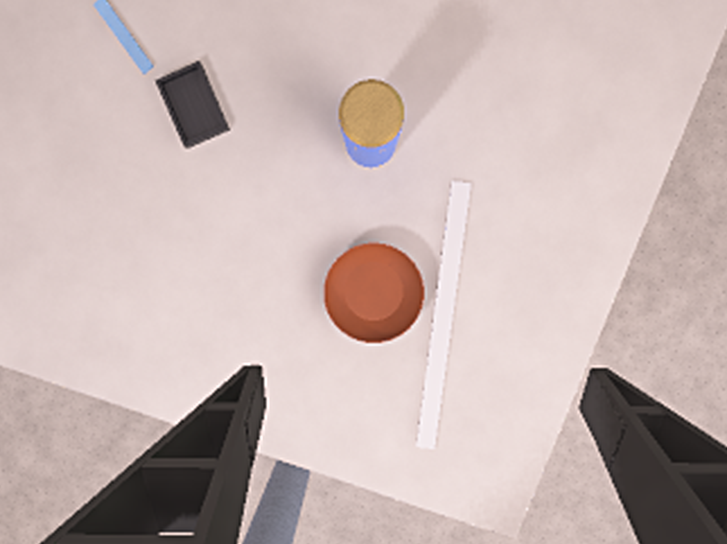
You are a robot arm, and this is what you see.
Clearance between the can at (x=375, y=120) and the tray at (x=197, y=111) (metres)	0.122
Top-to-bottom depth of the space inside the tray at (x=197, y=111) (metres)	0.008
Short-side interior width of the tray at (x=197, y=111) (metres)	0.041
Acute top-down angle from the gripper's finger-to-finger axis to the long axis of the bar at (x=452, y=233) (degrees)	84
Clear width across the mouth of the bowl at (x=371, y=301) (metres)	0.102
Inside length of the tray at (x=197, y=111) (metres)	0.063
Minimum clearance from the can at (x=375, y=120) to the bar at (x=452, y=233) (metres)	0.067
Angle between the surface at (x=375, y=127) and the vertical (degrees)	88
